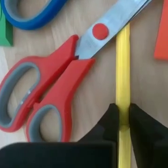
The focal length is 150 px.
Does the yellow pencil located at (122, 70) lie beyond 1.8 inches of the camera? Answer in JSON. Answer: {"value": true}
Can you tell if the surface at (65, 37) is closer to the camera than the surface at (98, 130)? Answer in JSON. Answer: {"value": false}
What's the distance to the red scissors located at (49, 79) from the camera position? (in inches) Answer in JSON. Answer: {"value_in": 4.3}
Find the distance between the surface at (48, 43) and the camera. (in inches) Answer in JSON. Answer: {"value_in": 4.3}
